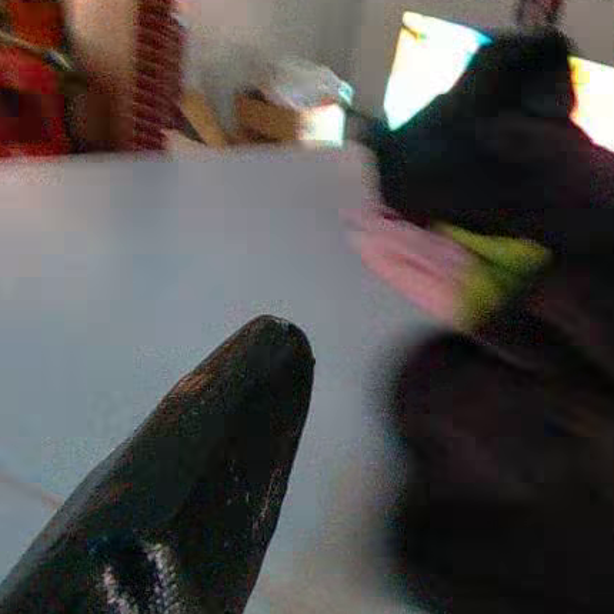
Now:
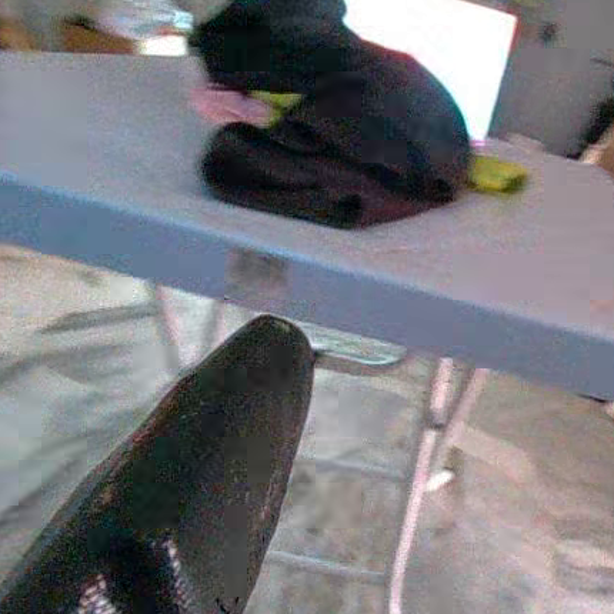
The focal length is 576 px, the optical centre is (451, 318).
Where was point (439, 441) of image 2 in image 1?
out of view
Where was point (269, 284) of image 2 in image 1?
out of view
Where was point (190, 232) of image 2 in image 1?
out of view
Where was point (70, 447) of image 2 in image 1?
hidden
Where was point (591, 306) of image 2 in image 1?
out of view
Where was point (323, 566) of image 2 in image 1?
out of view
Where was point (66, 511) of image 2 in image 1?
on the gripper
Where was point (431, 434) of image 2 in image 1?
out of view
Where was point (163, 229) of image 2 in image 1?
out of view
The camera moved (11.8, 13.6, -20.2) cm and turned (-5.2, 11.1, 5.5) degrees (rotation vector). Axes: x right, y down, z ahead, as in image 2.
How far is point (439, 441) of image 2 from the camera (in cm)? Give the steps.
Same point in image 1: out of view, so can't triangulate
Depth: about 79.2 cm
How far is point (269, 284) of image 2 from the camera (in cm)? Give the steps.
Same point in image 1: out of view, so can't triangulate
Depth: about 30.9 cm
